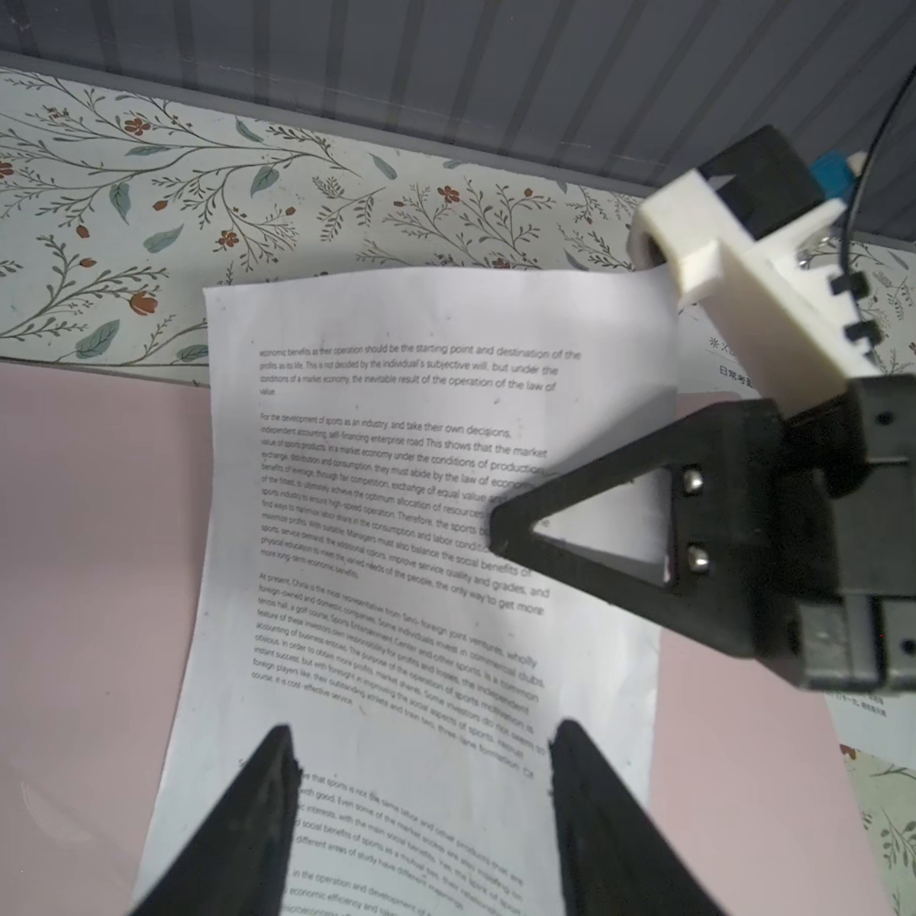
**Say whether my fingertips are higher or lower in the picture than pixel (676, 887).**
Higher.

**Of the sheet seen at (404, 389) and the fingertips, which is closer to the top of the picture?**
The sheet seen at (404, 389).

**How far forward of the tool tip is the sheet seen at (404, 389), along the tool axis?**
Approx. 12.7cm.

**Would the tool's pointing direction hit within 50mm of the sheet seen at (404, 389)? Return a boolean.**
true

